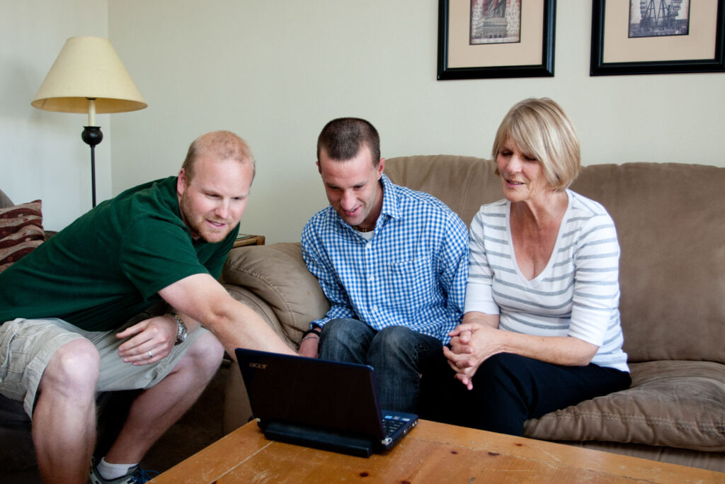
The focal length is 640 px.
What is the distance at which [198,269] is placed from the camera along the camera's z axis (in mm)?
1424

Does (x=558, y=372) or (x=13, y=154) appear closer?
(x=558, y=372)

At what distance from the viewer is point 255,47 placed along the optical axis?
2.83 metres

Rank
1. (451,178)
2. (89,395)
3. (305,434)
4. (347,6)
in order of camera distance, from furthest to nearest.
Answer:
(347,6) > (451,178) > (89,395) > (305,434)

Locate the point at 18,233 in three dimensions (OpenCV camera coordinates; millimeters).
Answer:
(-1093, -27, 2039)

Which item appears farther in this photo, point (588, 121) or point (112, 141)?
point (112, 141)

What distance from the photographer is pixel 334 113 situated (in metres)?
2.71

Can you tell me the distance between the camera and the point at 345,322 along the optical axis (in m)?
1.83

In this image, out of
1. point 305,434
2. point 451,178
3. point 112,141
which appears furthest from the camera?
point 112,141

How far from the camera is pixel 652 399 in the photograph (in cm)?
148

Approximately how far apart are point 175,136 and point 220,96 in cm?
32

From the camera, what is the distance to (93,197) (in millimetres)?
2729

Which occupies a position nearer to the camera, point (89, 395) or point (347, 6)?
point (89, 395)

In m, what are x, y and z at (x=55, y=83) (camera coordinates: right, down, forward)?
(-1.19, -0.61, 2.49)

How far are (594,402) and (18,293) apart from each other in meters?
1.47

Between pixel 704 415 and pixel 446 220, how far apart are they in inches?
32.2

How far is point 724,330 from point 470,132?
112 centimetres

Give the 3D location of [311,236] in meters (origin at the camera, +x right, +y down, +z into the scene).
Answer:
(-0.16, -0.02, 2.02)

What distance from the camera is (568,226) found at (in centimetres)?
159

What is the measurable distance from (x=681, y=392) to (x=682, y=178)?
0.73m

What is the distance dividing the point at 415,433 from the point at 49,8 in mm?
2608

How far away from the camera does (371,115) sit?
264 cm

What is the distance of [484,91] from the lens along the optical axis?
7.99 feet
